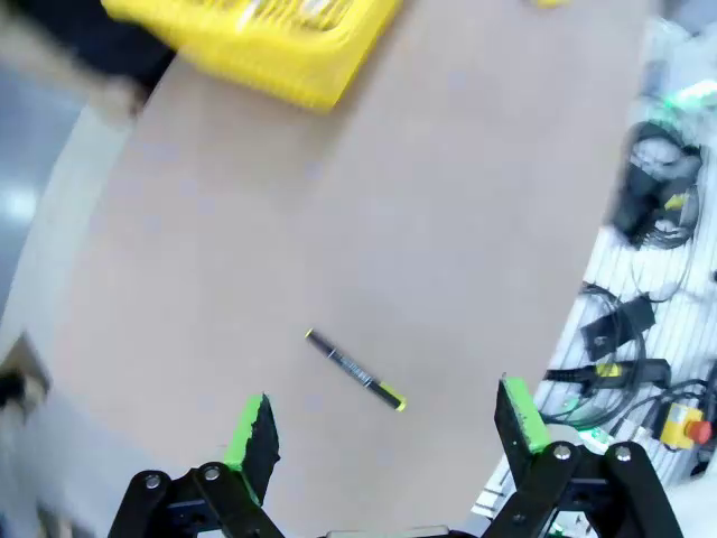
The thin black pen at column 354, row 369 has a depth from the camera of 43.3 cm.
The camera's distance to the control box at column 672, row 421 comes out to 51.3 cm.
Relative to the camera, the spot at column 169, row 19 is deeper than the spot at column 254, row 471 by 14.7 cm.
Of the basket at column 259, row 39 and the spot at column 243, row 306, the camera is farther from the spot at column 243, row 306.
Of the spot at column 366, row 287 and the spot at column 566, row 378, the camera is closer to the spot at column 366, row 287.
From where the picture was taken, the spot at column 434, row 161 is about 44.5 cm away.
